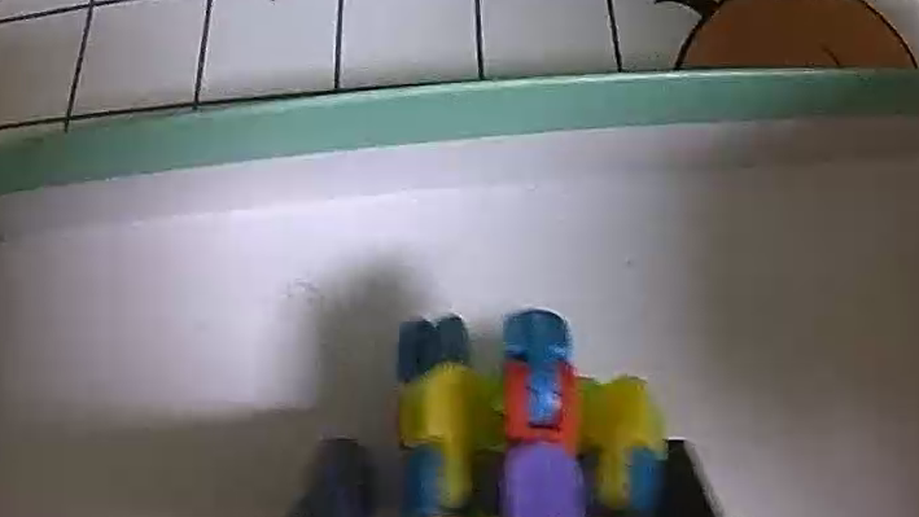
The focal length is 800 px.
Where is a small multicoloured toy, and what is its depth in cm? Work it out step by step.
Pixel: (535, 464)
Edge pixels: (404, 460), (666, 454)
Size in pixels = √((666 - 404)² + (460 - 454)²) = 262 px
Actual size ≈ 3.6 cm
Distance = focal length · actual size / size in pixels = 800 · 3.6 / 262 = 11.0 cm
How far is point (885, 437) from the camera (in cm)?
13.2
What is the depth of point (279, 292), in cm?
13.1
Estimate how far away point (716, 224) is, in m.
0.143
